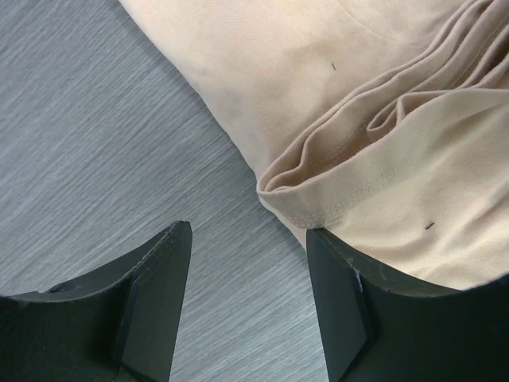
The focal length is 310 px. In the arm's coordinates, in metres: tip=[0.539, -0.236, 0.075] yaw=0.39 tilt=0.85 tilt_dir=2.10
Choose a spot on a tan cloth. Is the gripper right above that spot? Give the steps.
Tan cloth: pixel (364, 109)
Spot straight below the gripper: (261, 217)
Offset right in the picture ~ 0.056 m
Offset up in the picture ~ 0.059 m
Picture right, in the arm's axes = (cos(yaw), sin(yaw)) = (cos(0.39), sin(0.39)) = (0.925, 0.380)
Picture up, in the arm's axes = (-sin(yaw), cos(yaw)) = (-0.380, 0.925)
Move = offset right * picture right + offset up * picture up = 0.056 * (0.925, 0.380) + 0.059 * (-0.380, 0.925) = (0.029, 0.076) m
Goal = tip + move = (0.539, -0.236) + (0.029, 0.076) = (0.568, -0.160) m
Length of the move = sqrt(0.029**2 + 0.076**2) = 0.081 m
Lined up (within 0.02 m)? 0.081 >= 0.02, so no
